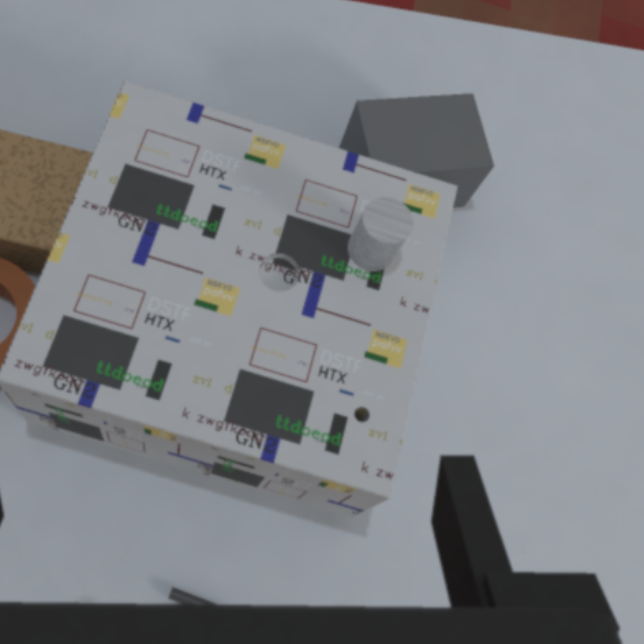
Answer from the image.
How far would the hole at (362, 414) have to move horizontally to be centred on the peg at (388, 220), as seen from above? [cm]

6

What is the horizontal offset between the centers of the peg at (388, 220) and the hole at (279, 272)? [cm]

4

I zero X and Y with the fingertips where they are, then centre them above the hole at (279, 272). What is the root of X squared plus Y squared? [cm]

10

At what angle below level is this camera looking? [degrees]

67

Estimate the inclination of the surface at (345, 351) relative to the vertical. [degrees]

90

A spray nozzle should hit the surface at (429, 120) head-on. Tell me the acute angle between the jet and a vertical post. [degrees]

0

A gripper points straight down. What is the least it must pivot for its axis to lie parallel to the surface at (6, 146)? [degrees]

90

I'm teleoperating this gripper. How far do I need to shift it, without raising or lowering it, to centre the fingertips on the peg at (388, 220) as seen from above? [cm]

12

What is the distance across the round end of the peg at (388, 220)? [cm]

2

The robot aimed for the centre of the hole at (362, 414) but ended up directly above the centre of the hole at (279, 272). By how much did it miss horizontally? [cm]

6

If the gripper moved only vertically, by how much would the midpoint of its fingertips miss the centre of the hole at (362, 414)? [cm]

7

